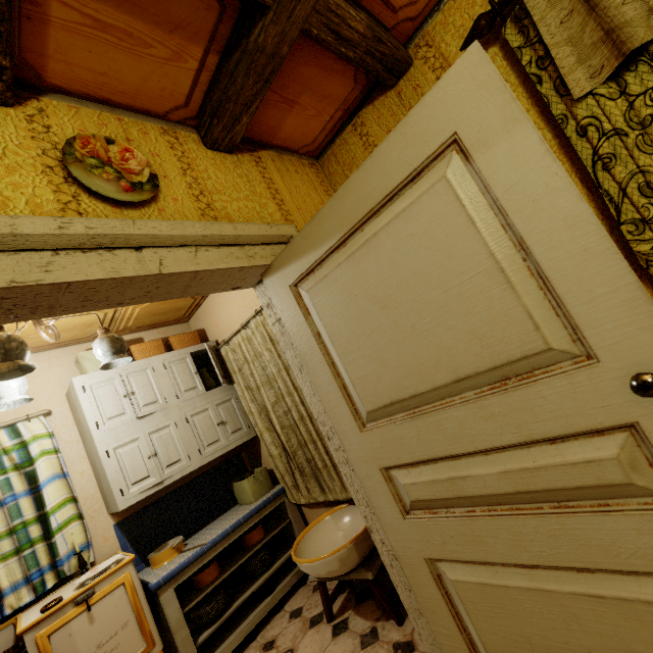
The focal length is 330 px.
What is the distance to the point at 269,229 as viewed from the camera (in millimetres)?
1521

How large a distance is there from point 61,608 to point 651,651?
2856mm

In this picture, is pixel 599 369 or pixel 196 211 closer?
pixel 599 369

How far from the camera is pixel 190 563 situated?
2.46 m

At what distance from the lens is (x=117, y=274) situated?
3.38 feet

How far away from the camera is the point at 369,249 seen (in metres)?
1.13

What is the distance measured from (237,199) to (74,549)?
294 cm

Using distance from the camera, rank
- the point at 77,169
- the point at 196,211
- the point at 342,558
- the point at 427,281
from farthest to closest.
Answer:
1. the point at 342,558
2. the point at 196,211
3. the point at 77,169
4. the point at 427,281

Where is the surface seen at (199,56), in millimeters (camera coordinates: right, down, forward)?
(-513, -1091, 1319)

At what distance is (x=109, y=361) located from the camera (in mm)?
2143

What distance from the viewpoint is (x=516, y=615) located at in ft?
3.47

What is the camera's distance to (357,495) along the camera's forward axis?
1.47 m

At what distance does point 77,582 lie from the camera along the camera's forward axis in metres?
2.21

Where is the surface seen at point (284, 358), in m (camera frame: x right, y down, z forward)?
(-0.36, 0.27, 2.78)

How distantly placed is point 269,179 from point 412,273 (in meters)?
1.17

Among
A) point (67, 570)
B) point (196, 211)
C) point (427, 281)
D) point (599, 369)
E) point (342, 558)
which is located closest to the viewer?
point (599, 369)

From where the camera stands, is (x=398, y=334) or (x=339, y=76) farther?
(x=339, y=76)

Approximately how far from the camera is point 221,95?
1.44m

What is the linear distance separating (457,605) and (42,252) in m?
1.83

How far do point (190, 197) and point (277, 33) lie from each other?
2.33 ft

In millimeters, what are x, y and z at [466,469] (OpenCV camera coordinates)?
(461, 471, 1072)

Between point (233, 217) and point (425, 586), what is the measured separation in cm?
174

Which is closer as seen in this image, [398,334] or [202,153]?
[398,334]
